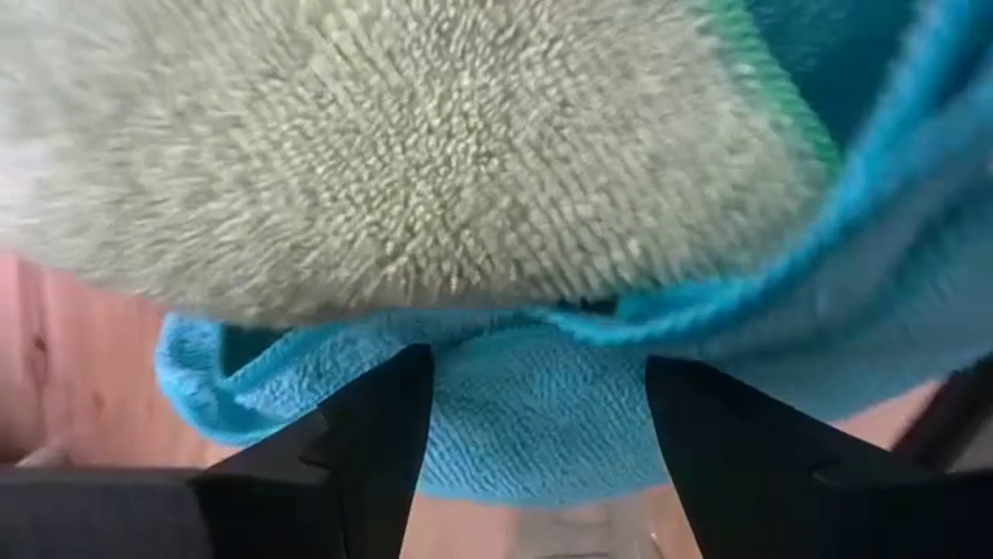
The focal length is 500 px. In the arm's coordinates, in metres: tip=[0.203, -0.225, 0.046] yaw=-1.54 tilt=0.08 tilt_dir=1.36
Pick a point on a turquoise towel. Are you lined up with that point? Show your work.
Turquoise towel: pixel (536, 410)
Spot straight below the gripper: (546, 371)
Offset right in the image ≈ -0.002 m
Offset up in the image ≈ -0.011 m
Image right, in the arm's axes = (cos(yaw), sin(yaw)) = (cos(-1.54), sin(-1.54)) = (0.031, -1.000)
Image up, in the arm's axes = (-sin(yaw), cos(yaw)) = (1.000, 0.031)
Move = offset right × image right + offset up × image up = -0.002 × (0.031, -1.000) + (-0.011) × (1.000, 0.031) = (-0.011, 0.002) m
Target = tip + move = (0.203, -0.225) + (-0.011, 0.002) = (0.192, -0.223) m
Length of the move = √((-0.011)² + 0.002²) = 0.011 m
Lined up (within 0.02 m)? 0.011 < 0.02, so yes
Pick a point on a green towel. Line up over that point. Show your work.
Green towel: pixel (390, 142)
Spot straight below the gripper: (546, 371)
Offset right in the image ≈ -0.027 m
Offset up in the image ≈ 0.049 m
Image right, in the arm's axes = (cos(yaw), sin(yaw)) = (cos(-1.54), sin(-1.54)) = (0.031, -1.000)
Image up, in the arm's axes = (-sin(yaw), cos(yaw)) = (1.000, 0.031)
Move = offset right × image right + offset up × image up = -0.027 × (0.031, -1.000) + 0.049 × (1.000, 0.031) = (0.048, 0.029) m
Target = tip + move = (0.203, -0.225) + (0.048, 0.029) = (0.251, -0.196) m
Length of the move = √(0.048² + 0.029²) = 0.056 m
Already lined up (within 0.02 m)? 0.056 ≥ 0.02, so no
